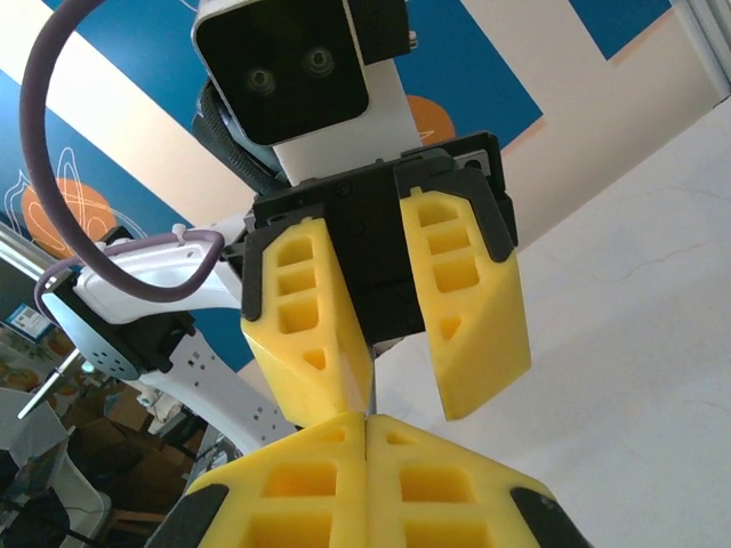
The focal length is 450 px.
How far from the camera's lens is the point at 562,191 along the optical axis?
735 millimetres

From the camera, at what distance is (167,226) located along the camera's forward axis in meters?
0.768

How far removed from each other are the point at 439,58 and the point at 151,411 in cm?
131.9

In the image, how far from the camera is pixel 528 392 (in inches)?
20.61

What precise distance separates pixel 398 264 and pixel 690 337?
40.6cm

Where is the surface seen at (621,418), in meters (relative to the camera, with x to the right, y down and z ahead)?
(0.246, 0.137, 0.423)

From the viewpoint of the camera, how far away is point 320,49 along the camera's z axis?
12.9cm

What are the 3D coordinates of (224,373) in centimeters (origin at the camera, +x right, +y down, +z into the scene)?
(-15.9, 11.4, 51.3)

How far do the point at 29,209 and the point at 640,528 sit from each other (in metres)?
0.931

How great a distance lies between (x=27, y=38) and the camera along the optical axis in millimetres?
630

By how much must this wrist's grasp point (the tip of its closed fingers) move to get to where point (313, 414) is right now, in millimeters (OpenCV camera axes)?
(-13, -1, 11)

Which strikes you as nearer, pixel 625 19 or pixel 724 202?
pixel 724 202

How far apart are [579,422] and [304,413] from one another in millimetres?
431

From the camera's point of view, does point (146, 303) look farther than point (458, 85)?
No

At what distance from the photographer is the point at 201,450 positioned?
110.3cm

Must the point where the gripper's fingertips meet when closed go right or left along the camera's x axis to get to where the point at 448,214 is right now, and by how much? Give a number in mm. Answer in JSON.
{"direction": "right", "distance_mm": 23}

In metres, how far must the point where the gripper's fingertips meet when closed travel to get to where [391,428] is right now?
0.013

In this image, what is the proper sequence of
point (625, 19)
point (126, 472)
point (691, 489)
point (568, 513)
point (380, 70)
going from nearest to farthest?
point (380, 70), point (691, 489), point (568, 513), point (625, 19), point (126, 472)

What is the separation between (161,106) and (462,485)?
741mm

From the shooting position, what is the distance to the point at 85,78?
0.654 m

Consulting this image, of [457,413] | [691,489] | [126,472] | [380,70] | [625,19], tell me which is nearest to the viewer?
[457,413]

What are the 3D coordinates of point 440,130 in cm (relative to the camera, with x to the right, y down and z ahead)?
(11.9, -22.1, 69.2)

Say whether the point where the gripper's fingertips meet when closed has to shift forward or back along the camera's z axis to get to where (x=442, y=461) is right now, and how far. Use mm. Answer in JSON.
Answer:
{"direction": "back", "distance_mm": 23}

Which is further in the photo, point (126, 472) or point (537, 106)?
point (126, 472)

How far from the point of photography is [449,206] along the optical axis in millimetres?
126

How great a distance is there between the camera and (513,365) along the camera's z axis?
0.109 m

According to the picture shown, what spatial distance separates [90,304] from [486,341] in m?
0.383
